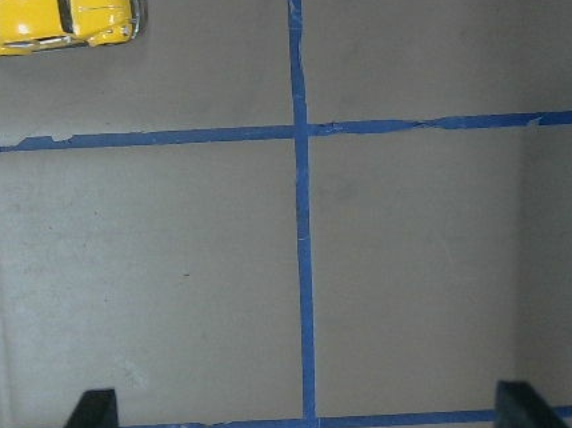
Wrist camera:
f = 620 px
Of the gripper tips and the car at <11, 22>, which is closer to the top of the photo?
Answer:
The car at <11, 22>
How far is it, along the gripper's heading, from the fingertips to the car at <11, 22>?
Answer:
29.4 centimetres
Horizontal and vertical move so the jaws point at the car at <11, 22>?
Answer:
Left: 18.9 centimetres, then up: 13.9 centimetres
